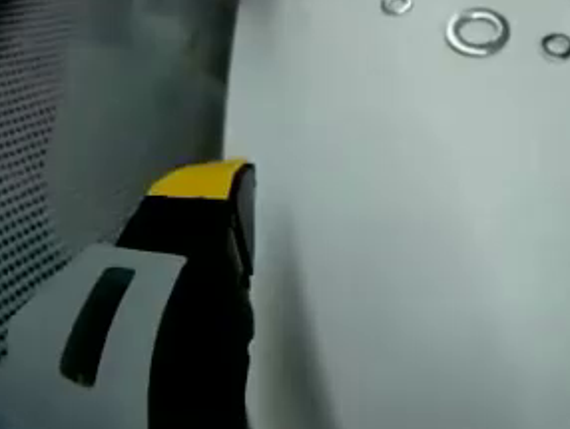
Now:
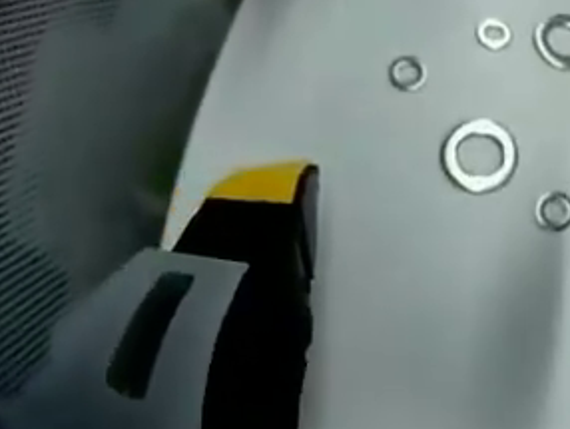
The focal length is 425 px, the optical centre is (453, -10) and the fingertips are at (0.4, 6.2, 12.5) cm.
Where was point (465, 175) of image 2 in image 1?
[470, 47]
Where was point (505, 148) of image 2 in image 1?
[494, 22]
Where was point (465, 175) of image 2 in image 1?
[470, 47]
